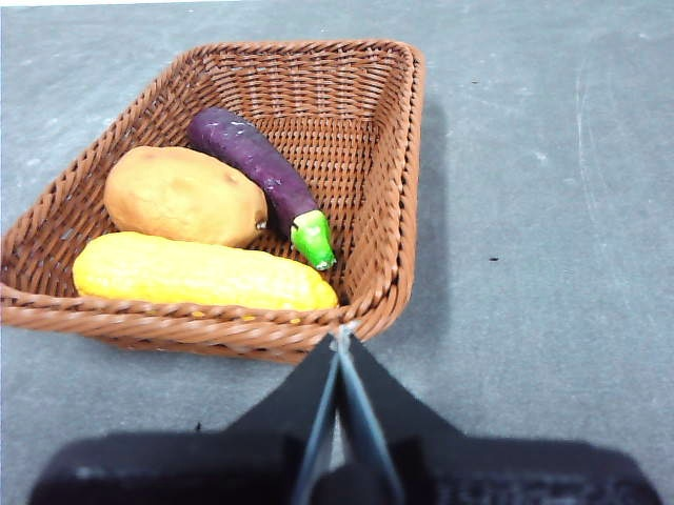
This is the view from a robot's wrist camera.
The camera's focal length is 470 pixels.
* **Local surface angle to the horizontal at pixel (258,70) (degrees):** 79
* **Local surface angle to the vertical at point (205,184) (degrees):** 65
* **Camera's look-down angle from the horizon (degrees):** 44
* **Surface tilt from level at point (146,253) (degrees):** 6
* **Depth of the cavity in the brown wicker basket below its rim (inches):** 2.3
